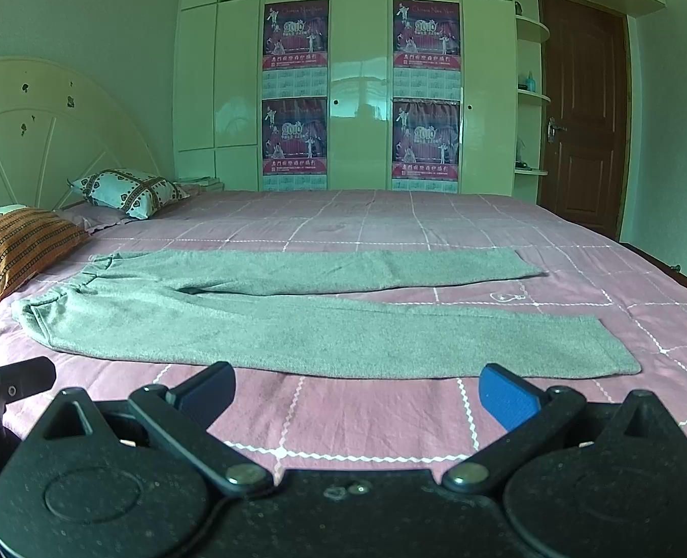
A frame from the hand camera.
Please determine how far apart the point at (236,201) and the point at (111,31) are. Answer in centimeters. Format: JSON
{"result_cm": 115}
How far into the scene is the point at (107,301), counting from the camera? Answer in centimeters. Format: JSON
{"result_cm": 49}
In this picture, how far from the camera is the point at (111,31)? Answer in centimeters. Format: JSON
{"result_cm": 126}
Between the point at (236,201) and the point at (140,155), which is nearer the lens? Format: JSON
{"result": "point at (236,201)"}
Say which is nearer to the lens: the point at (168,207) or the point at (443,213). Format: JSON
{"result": "point at (443,213)"}
